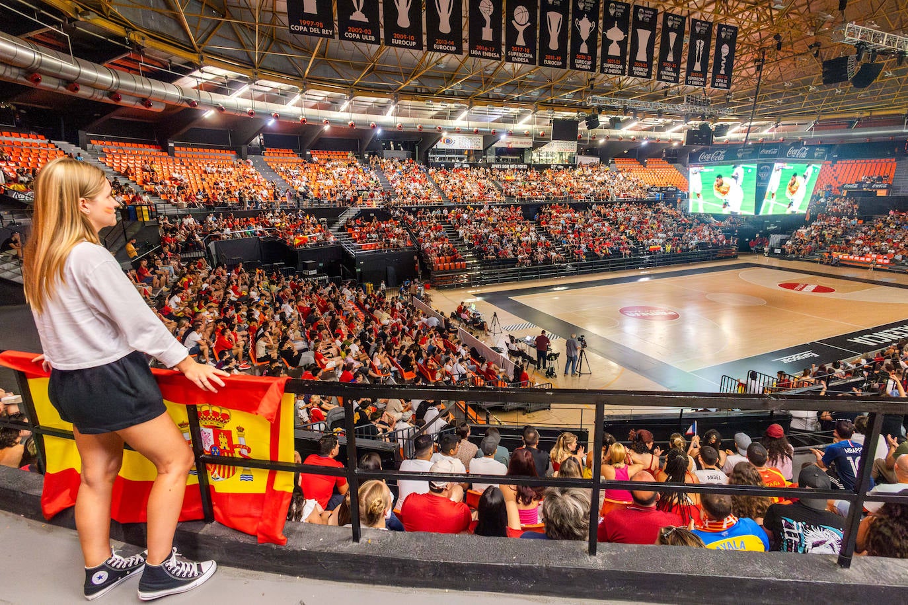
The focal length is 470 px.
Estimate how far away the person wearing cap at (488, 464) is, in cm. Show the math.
Endpoints: (484, 437), (484, 490)
Real span ≈ 37.2 cm
Span in pixels = 490 - 437 = 53 px
Distance from the camera = focal length * real span / span in pixels = 470 * 37.2 / 53 = 329.9 cm
